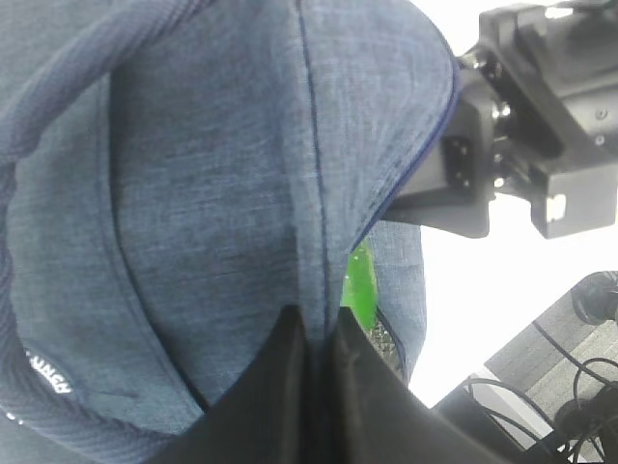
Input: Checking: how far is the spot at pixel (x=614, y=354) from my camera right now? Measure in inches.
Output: Somewhere near 57.9 inches.
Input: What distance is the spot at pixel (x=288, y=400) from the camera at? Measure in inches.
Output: Maybe 3.1 inches.
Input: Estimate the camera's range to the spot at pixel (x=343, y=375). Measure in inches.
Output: Somewhere near 3.4 inches.
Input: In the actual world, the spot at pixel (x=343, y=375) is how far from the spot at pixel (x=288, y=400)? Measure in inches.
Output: Close to 0.5 inches.
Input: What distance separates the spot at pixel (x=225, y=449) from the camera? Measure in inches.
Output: Roughly 2.5 inches from the viewpoint.
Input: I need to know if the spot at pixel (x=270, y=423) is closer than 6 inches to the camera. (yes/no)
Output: yes
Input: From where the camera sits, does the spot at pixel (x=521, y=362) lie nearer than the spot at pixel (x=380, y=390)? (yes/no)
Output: no
